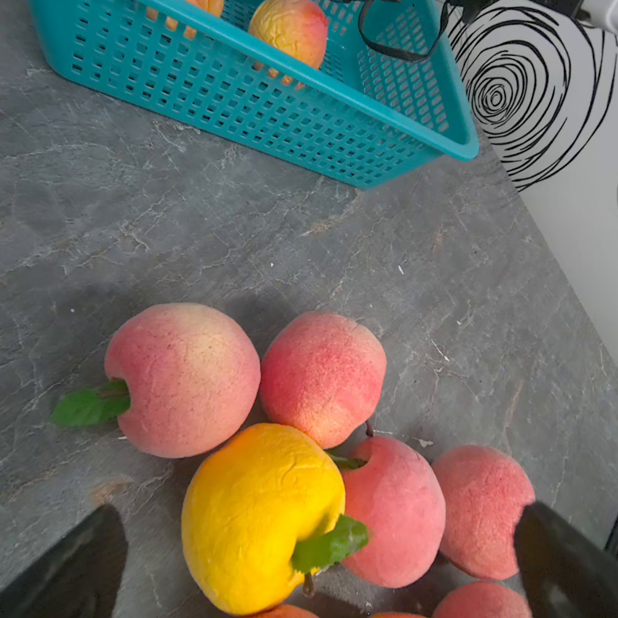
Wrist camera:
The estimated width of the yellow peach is 2.2in.
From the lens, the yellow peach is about 7.0in away.
